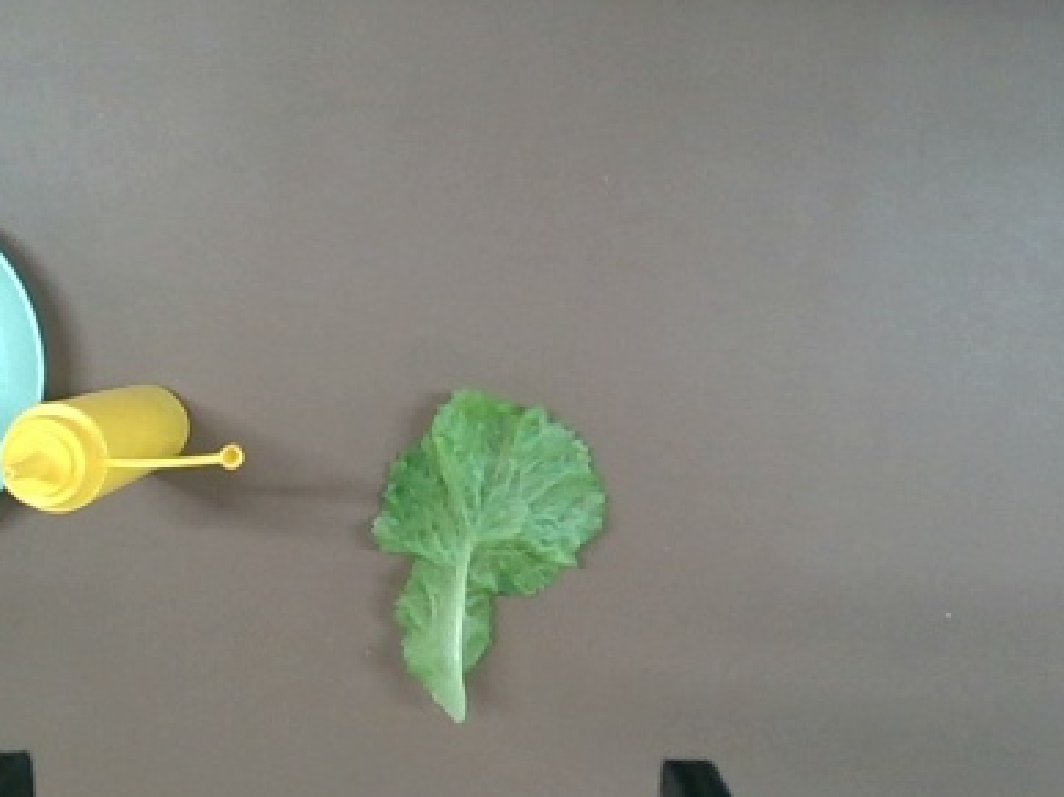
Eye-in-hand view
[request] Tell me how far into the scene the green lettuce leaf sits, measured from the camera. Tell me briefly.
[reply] Relative to the camera, the green lettuce leaf sits at a depth of 22.7 in.
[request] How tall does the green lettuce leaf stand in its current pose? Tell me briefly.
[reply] As it sits, the green lettuce leaf is 1.3 in tall.
